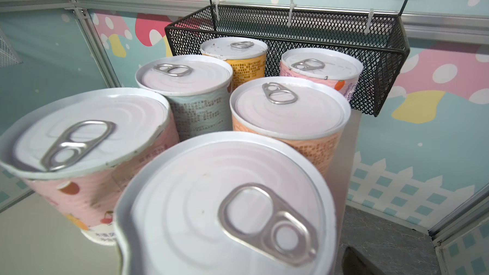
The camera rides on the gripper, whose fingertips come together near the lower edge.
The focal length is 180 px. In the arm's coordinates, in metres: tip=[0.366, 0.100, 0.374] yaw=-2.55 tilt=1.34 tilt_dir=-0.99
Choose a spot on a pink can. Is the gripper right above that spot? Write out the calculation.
Pink can: at (78, 147)
Going straight down, the gripper lands at: (250, 260)
Offset right in the picture ≈ -0.083 m
Offset up in the picture ≈ 0.029 m
Picture right, in the arm's axes = (cos(yaw), sin(yaw)) = (cos(-2.55), sin(-2.55)) = (-0.830, -0.558)
Picture up, in the arm's axes = (-sin(yaw), cos(yaw)) = (0.558, -0.830)
Move = offset right × picture right + offset up × picture up = -0.083 × (-0.830, -0.558) + 0.029 × (0.558, -0.830) = (0.085, 0.022) m
Goal = tip + move = (0.366, 0.100) + (0.085, 0.022) = (0.451, 0.122) m
Distance to move = √(0.085² + 0.022²) = 0.088 m
Lined up (within 0.02 m)? 0.088 ≥ 0.02, so no
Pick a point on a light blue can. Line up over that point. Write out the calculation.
Light blue can: at (192, 78)
Going straight down, the gripper lands at: (250, 260)
Offset right in the picture ≈ -0.047 m
Offset up in the picture ≈ 0.109 m
Picture right, in the arm's axes = (cos(yaw), sin(yaw)) = (cos(-2.55), sin(-2.55)) = (-0.830, -0.558)
Picture up, in the arm's axes = (-sin(yaw), cos(yaw)) = (0.558, -0.830)
Move = offset right × picture right + offset up × picture up = -0.047 × (-0.830, -0.558) + 0.109 × (0.558, -0.830) = (0.100, -0.064) m
Goal = tip + move = (0.366, 0.100) + (0.100, -0.064) = (0.466, 0.036) m
Distance to move = √(0.100² + (-0.064)²) = 0.119 m
Lined up already (within 0.02 m)? 0.119 ≥ 0.02, so no
